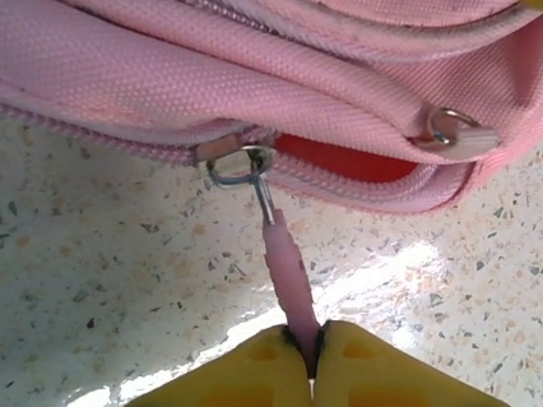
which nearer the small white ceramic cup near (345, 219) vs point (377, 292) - Not in the image.
depth margin point (219, 248) over the slider near (241, 165) - 41 mm.
